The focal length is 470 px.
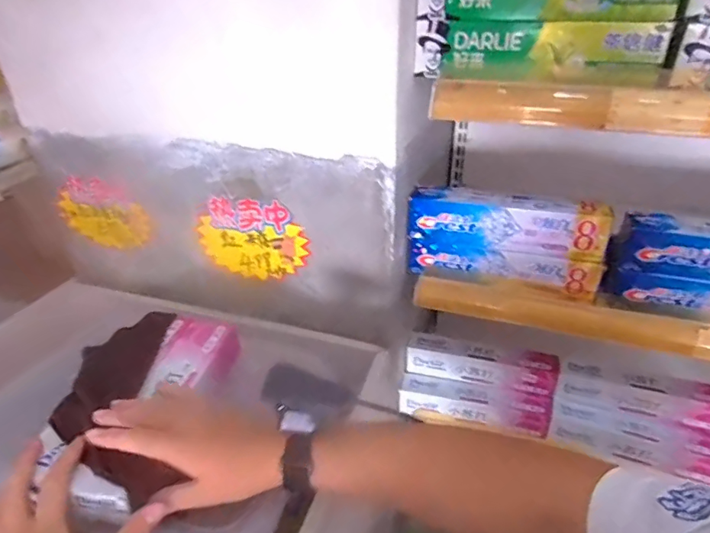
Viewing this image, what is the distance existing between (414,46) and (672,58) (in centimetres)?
24.1

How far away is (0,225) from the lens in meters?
1.117

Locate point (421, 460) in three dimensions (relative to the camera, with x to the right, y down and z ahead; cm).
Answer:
(5.6, 16.3, 39.2)

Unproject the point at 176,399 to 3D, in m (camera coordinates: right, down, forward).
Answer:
(-0.166, 0.124, 0.434)

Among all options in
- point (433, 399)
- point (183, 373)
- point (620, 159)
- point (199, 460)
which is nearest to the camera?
point (199, 460)

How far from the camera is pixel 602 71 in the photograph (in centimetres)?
45.2

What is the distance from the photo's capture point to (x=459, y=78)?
0.496 m

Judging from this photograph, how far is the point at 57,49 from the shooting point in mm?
548

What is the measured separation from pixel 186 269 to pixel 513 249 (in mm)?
454

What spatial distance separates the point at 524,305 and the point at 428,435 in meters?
0.268

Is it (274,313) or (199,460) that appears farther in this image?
(274,313)

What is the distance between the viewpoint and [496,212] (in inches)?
21.90

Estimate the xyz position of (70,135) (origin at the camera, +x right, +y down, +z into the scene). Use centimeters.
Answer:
(-37.7, -17.4, 61.9)

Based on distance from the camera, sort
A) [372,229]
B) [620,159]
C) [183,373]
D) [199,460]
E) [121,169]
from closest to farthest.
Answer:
[199,460], [183,373], [372,229], [121,169], [620,159]

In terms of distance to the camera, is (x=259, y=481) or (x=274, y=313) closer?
(x=259, y=481)

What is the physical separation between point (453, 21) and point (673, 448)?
643 millimetres

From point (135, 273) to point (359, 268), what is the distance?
369 mm

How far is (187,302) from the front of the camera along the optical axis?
2.348ft

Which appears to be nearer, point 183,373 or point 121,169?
point 183,373

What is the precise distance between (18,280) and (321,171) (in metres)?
1.018

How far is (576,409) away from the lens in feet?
2.299

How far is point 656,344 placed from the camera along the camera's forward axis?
56.2 centimetres

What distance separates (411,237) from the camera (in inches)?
23.83
